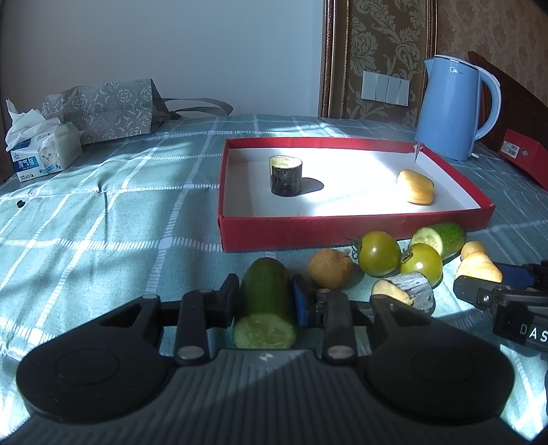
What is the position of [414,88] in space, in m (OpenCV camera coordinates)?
(0.486, -0.428, 0.658)

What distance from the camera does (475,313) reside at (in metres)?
0.143

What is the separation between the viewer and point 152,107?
1.491 feet

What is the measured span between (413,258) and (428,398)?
0.146 m

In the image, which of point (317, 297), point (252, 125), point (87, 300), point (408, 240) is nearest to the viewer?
point (317, 297)

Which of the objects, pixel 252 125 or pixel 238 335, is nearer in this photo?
pixel 238 335

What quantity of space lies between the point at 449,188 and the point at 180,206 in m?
0.359

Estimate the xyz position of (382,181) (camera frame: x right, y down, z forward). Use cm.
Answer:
(15.2, -4.8, 31.0)

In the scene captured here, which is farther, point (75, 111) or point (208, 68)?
point (208, 68)

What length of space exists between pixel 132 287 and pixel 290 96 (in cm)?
68.4

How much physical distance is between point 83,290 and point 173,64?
2.286 feet

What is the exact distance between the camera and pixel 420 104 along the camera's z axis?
0.688 meters

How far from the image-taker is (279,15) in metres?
0.552

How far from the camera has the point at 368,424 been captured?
0.035 m

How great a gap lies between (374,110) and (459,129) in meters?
0.321

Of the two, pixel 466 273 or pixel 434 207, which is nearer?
pixel 466 273

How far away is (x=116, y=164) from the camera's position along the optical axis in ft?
1.161

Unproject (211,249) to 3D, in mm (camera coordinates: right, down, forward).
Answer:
(-45, 26, 206)

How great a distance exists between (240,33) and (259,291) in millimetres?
723

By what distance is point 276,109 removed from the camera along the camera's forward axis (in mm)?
706

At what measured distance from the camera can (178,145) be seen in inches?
16.40

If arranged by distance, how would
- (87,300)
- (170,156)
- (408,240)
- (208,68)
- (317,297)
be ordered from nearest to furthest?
(317,297) → (87,300) → (408,240) → (170,156) → (208,68)

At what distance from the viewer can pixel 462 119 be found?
1.344 ft
